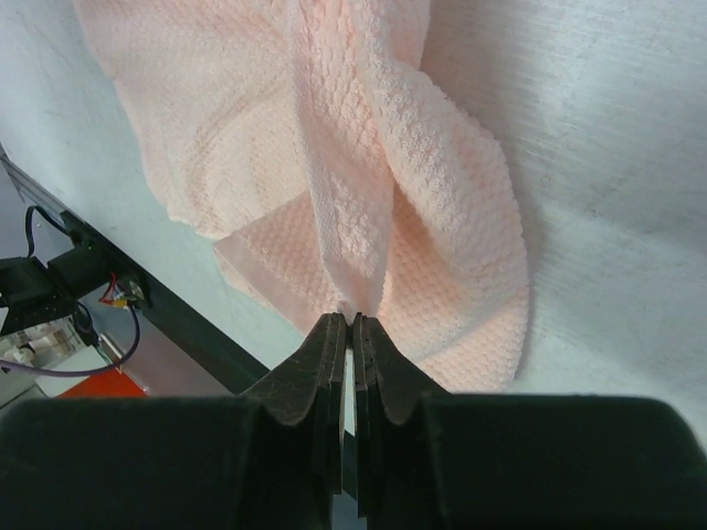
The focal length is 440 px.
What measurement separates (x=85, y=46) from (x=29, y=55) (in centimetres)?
13.6

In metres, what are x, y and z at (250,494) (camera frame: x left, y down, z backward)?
(0.008, 0.019, -0.035)

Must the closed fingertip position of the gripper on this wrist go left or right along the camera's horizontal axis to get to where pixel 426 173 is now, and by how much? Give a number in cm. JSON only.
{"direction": "right", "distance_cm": 2.9}

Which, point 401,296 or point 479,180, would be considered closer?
point 479,180

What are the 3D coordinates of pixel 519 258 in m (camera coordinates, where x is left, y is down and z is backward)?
(-0.068, -0.002, -0.175)

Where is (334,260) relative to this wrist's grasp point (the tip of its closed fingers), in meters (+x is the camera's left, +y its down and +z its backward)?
(0.003, -0.020, -0.004)

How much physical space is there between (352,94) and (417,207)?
4.6 cm

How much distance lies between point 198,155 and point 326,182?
19.5cm

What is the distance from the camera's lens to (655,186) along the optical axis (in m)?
0.142

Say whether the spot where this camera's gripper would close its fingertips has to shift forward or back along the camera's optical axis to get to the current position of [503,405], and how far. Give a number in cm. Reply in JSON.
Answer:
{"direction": "back", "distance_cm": 11.7}

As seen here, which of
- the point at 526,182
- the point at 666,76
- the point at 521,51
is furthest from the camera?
the point at 526,182

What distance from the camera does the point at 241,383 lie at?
20.70 inches

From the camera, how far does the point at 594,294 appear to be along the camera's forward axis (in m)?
0.175

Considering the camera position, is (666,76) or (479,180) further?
(479,180)

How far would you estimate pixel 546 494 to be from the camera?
0.028 meters

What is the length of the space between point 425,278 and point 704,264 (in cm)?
9.7

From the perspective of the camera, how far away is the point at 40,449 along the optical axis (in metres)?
0.030

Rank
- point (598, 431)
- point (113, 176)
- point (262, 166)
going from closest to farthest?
point (598, 431) < point (262, 166) < point (113, 176)

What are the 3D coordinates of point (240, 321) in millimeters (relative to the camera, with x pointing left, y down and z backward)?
(109, 57, -428)

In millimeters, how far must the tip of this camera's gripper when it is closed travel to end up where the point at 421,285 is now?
53

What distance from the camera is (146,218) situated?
44.5 centimetres

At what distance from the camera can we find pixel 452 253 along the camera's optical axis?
170 millimetres

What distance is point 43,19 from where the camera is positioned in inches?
14.14

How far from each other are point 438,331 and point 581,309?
6.1cm

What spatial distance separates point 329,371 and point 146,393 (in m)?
1.093

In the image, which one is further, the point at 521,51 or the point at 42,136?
the point at 42,136

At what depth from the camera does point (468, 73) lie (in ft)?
0.529
